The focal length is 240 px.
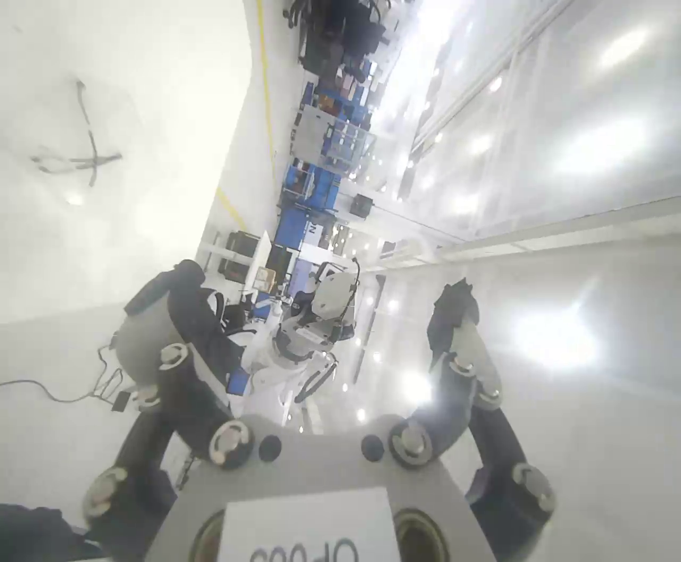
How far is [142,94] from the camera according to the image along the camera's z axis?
30.0 cm

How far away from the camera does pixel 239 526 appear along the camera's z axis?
4.7 cm

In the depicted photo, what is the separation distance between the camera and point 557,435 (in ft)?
11.42

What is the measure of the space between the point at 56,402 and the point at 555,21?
7.88m

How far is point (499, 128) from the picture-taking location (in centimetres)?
483.7

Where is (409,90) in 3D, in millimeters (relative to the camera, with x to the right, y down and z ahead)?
(1897, -4352, 5468)

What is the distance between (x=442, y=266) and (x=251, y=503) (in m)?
6.32

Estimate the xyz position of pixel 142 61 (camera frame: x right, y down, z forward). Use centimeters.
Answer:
(-22.2, -26.1, 28.5)

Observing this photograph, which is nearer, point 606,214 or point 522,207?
point 606,214

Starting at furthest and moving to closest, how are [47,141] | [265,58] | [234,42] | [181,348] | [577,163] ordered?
[577,163], [265,58], [234,42], [47,141], [181,348]

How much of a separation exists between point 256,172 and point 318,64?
196.2 cm

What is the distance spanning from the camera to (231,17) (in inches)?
16.91

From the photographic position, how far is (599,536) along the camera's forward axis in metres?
2.94

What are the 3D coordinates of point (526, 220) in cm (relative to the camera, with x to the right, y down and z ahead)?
(371.4, -110.4, 443.2)

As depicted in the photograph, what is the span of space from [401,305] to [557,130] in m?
4.34

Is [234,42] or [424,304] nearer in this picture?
[234,42]

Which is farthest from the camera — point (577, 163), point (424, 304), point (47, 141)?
point (424, 304)

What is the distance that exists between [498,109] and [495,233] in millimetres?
2599

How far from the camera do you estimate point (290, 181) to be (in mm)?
5714

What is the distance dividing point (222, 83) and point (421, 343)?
5754mm

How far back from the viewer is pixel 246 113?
7.853ft

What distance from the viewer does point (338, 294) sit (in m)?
0.24
